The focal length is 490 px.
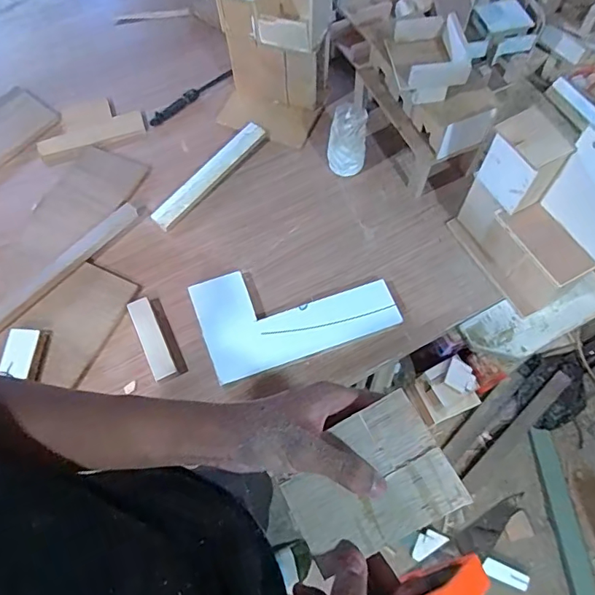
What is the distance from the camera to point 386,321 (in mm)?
724

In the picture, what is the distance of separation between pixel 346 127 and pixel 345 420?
0.608 meters

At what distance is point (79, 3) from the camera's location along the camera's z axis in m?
1.079

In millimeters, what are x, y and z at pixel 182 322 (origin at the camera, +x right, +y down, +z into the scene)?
(-180, 39, 759)

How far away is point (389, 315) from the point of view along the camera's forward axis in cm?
72.7

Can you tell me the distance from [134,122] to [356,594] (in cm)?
87.7

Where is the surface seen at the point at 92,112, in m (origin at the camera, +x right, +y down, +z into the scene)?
(-0.395, -0.357, 0.937)

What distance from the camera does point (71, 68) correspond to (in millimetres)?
1030

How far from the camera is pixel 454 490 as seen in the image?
0.314 metres

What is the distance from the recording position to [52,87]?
100.6 centimetres

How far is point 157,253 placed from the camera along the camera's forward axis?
815 millimetres

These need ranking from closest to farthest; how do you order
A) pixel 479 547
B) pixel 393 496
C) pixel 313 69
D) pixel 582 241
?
pixel 393 496 → pixel 582 241 → pixel 313 69 → pixel 479 547

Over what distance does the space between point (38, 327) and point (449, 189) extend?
70.1 cm

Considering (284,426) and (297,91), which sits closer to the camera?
(284,426)

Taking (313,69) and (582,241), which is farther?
(313,69)

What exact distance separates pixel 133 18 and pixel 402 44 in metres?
0.646

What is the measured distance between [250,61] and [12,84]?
0.495 meters

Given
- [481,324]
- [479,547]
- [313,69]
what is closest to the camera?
[481,324]

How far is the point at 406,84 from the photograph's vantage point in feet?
2.238

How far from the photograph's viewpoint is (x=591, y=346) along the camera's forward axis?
143.3cm

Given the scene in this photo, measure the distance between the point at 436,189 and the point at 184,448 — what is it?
0.662 m

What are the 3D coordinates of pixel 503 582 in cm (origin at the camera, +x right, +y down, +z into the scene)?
(50.8, 70.5, 119.9)
